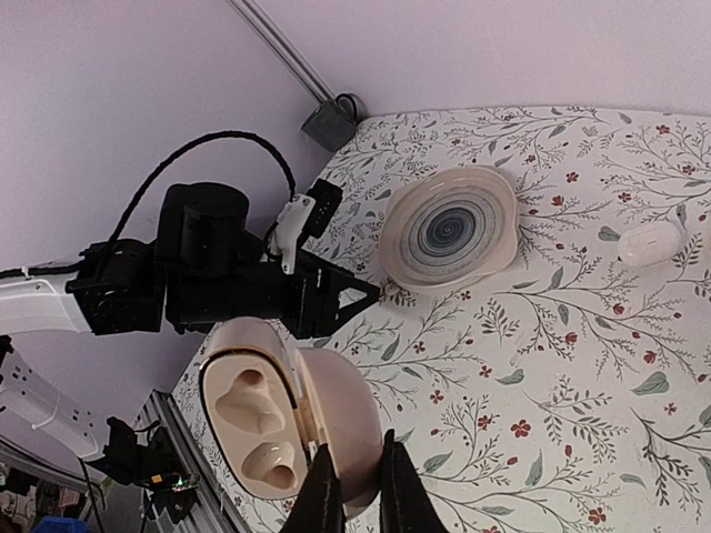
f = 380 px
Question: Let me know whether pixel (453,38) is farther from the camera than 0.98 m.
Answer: no

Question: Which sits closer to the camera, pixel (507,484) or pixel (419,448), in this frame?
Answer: pixel (507,484)

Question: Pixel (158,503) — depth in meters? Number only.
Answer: 0.487

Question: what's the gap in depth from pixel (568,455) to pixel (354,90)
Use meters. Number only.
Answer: 0.489

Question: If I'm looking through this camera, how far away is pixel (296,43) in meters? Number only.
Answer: 0.687

